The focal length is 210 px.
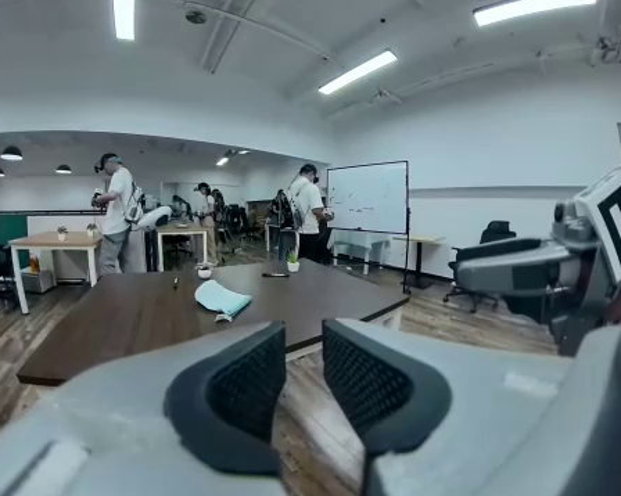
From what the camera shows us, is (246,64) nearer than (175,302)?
No

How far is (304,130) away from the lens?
11.761ft

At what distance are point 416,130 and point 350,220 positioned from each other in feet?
6.085

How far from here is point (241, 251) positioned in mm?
4774

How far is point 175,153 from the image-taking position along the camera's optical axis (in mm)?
4361

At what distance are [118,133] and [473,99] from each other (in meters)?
4.997

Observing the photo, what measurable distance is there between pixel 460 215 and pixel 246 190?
17.231 ft

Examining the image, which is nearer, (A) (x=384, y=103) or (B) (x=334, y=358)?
(B) (x=334, y=358)

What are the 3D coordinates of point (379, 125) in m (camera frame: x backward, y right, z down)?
(-3.236, 1.256, -2.142)

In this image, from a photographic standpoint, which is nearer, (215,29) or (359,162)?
(215,29)

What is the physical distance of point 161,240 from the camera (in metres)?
2.697

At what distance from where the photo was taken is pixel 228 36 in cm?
173.4

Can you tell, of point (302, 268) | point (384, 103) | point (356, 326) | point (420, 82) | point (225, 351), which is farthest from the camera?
point (384, 103)

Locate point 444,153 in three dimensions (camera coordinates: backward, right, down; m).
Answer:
(-2.577, 1.980, -1.319)

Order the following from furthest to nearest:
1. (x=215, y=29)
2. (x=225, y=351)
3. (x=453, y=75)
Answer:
1. (x=453, y=75)
2. (x=215, y=29)
3. (x=225, y=351)

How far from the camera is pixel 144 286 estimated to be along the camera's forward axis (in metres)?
0.749

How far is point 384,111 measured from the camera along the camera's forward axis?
310.2 cm

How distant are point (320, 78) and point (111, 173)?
318.0 centimetres

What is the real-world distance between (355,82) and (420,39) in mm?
1210

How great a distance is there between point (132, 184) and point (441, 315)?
3.526 metres

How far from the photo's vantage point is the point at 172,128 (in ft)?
7.626

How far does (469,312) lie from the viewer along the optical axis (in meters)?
2.018

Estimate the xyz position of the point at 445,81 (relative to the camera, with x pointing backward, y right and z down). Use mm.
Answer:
(-2158, 2022, -2323)
